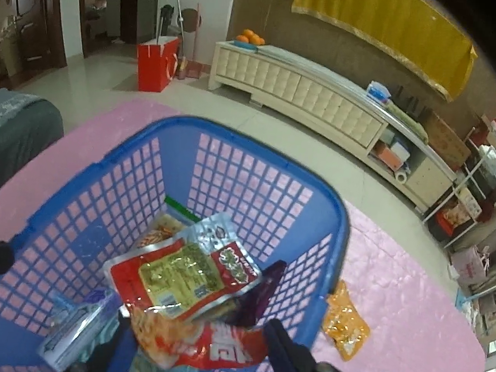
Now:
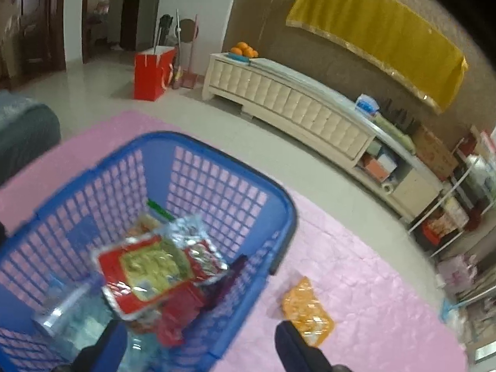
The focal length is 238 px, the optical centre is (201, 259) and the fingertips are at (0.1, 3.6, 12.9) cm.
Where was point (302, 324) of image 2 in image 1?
[339, 333]
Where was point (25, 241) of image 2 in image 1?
[19, 256]
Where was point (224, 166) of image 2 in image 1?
[260, 156]
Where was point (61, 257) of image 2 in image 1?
[65, 272]
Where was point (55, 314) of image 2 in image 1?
[62, 347]
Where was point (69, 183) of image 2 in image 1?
[73, 182]
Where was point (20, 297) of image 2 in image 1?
[19, 323]
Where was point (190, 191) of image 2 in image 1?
[217, 185]
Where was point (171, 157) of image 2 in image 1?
[195, 146]
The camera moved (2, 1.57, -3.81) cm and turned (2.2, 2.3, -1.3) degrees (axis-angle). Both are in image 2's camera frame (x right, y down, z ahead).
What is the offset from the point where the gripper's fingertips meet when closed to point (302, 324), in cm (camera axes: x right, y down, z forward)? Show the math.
Match in image 1: (339, 333)
Lens distortion: too large to triangulate
Depth by eye ≈ 27.4 cm
Right of the camera ≈ 12.9 cm
Down from the camera ≈ 8.3 cm
Offset = (right, down, depth) - fingertips = (12.9, 8.3, 27.4) - (0.1, 3.6, 12.9) = (12.8, 4.7, 14.5) cm
Between the fingers? no
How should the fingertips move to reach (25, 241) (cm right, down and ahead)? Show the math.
Match in image 1: (19, 256)
Lens distortion: too large to triangulate
Depth by eye ≈ 15.1 cm
Right of the camera ≈ -14.0 cm
Down from the camera ≈ -1.5 cm
Offset = (right, down, depth) - fingertips = (-14.0, -1.5, 15.1) - (0.1, 3.6, 12.9) = (-14.1, -5.1, 2.2) cm
Between the fingers? no
